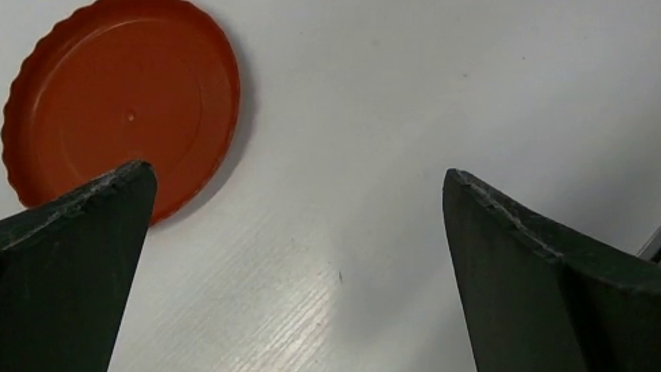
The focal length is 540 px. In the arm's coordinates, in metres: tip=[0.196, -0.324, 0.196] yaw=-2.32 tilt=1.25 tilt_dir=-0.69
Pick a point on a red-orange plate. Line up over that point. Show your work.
Red-orange plate: at (133, 79)
Going straight down, the gripper lands at: (353, 253)
Gap right in the image ≈ -0.154 m
Gap up in the image ≈ 0.120 m
Image right, in the arm's axes = (cos(yaw), sin(yaw)) = (cos(-2.32), sin(-2.32)) = (-0.681, -0.732)
Image up, in the arm's axes = (-sin(yaw), cos(yaw)) = (0.732, -0.681)
Move = gap right × image right + gap up × image up = -0.154 × (-0.681, -0.732) + 0.120 × (0.732, -0.681) = (0.193, 0.031) m
New position = tip + move = (0.196, -0.324) + (0.193, 0.031) = (0.389, -0.293) m
Length of the move = √(0.193² + 0.031²) = 0.195 m
Lined up to begin with (within 0.02 m)? 0.195 ≥ 0.02, so no
